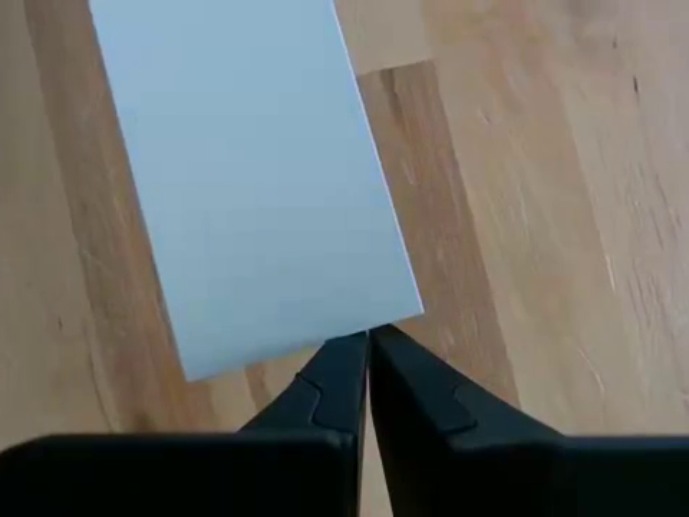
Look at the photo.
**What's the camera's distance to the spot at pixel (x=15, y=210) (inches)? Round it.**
About 6 in from the camera.

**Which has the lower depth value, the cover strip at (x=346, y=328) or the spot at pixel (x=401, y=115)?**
The cover strip at (x=346, y=328) is in front.

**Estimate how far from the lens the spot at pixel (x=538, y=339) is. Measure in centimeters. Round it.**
Roughly 17 cm from the viewpoint.

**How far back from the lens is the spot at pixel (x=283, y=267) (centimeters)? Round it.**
It's about 9 cm away.

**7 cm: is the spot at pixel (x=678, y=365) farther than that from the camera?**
yes

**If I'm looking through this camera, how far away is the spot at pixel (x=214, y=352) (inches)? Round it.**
Somewhere near 4 in.

